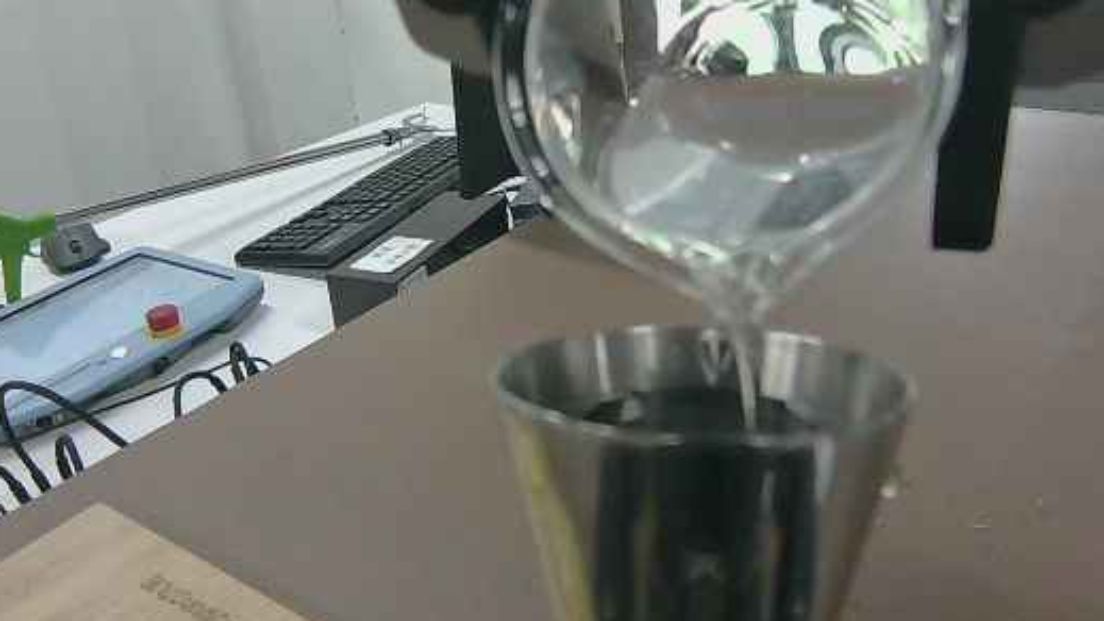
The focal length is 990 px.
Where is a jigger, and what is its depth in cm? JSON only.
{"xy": [700, 536], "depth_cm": 9.5}
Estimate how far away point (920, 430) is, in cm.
59.6
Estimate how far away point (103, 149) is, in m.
2.609
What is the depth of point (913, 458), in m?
0.572
